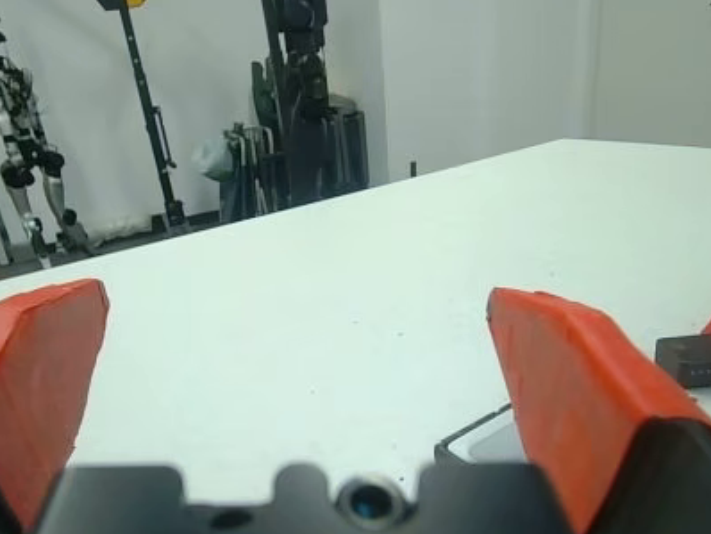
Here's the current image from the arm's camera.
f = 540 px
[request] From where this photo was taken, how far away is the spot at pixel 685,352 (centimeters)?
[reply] 31.6 centimeters
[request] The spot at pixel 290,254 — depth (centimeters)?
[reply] 56.8 centimeters
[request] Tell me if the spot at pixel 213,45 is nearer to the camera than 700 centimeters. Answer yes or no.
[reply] Yes
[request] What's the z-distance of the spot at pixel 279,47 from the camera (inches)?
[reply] 72.3 inches
